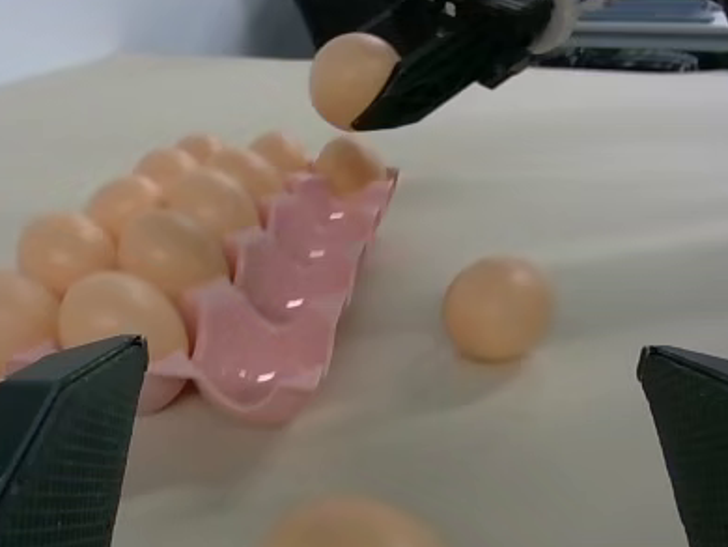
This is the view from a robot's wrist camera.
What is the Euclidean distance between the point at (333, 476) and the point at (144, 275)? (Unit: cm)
10.3
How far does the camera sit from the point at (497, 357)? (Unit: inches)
10.9
